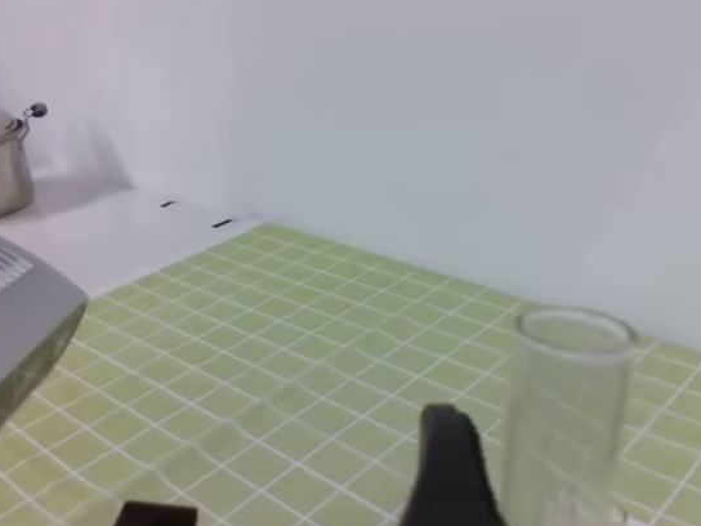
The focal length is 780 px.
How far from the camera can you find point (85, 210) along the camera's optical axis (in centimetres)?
119.3

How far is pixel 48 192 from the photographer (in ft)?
4.193

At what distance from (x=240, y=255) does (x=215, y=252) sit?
0.040 meters

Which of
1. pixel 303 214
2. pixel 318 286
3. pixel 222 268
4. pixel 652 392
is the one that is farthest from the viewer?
pixel 303 214

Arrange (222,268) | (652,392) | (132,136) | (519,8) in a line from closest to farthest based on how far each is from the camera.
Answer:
1. (652,392)
2. (519,8)
3. (222,268)
4. (132,136)

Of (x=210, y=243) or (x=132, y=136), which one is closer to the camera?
(x=210, y=243)

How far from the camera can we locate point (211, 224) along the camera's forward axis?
1104 mm

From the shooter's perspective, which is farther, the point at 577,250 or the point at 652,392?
the point at 577,250

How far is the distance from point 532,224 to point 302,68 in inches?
13.20

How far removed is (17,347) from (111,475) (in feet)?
1.629

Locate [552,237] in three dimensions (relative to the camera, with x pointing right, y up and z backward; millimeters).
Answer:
(201, 25, -794)

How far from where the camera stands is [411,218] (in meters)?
0.907

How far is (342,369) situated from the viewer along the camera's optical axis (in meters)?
0.728

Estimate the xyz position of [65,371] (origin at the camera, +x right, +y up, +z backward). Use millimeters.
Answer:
(-277, -106, -750)

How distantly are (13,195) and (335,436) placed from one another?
0.867m

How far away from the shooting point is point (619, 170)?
28.46 inches

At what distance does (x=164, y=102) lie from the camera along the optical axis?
1.150 meters

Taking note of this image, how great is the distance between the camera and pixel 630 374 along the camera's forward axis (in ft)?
2.238

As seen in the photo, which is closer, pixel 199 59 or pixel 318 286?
pixel 318 286

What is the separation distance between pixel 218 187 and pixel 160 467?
1.958 feet

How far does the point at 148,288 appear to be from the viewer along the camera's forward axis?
0.918 metres

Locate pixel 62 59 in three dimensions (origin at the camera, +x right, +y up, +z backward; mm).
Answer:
(-474, 333, -1298)

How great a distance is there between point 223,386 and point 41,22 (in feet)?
2.848
